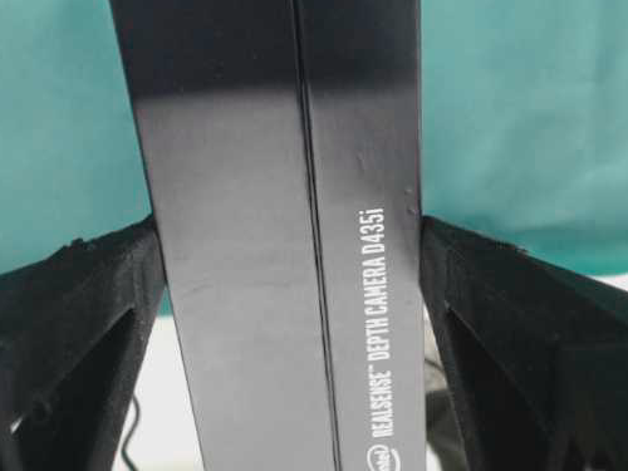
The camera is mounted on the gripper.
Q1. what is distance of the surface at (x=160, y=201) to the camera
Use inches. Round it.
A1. 6 in

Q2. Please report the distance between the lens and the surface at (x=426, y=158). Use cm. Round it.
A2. 48 cm

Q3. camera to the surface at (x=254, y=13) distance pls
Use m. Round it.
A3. 0.13 m

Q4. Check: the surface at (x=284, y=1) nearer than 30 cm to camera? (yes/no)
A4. yes

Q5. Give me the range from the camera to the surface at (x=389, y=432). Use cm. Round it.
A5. 18 cm

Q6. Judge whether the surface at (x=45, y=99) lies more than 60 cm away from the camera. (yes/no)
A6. no

